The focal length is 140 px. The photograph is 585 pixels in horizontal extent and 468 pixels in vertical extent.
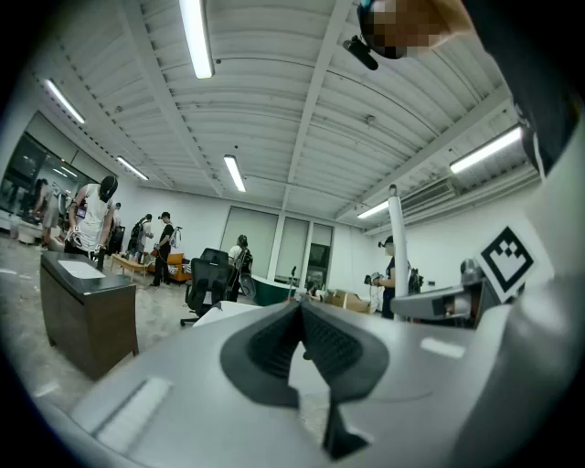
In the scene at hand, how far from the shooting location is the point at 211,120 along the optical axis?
1.434m

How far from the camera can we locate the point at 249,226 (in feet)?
12.917

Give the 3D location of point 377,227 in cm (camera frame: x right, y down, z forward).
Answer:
(247.2, -20.3, 372.1)

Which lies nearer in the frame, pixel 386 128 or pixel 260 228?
pixel 386 128

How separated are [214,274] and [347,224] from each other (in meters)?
3.929

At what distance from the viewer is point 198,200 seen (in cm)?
370.8

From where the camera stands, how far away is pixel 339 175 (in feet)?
7.882

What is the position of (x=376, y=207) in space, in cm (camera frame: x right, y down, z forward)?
(173.7, -55.6, 266.1)

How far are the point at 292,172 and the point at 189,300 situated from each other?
2417 millimetres

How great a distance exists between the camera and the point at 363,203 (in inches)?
111.33

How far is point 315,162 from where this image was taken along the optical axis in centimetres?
215.3

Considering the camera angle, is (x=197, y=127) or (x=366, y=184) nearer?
(x=197, y=127)

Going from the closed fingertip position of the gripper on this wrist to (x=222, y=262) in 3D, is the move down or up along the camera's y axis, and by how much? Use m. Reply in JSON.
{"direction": "down", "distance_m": 0.276}

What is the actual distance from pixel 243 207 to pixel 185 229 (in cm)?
191.9

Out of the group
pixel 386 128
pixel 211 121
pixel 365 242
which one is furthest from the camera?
pixel 365 242

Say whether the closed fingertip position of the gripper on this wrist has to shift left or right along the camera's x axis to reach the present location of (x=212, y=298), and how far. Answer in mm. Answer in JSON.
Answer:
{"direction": "left", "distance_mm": 957}

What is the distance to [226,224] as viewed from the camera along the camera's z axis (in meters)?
3.794

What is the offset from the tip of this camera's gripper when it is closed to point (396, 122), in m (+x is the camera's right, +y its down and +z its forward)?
(1.188, -1.364, 1.020)

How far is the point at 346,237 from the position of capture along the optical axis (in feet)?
14.054

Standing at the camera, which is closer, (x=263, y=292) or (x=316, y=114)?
(x=316, y=114)

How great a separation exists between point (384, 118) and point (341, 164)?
102.0 cm

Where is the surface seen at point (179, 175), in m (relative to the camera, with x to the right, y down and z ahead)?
(-3.129, -1.608, 2.933)

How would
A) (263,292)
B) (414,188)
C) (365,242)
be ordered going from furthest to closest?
(365,242) > (263,292) > (414,188)

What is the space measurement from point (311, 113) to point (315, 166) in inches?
43.38

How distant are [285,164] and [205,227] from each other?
2.965 meters

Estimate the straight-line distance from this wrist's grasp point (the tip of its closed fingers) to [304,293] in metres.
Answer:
3.401

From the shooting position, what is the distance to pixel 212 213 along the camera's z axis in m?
3.730
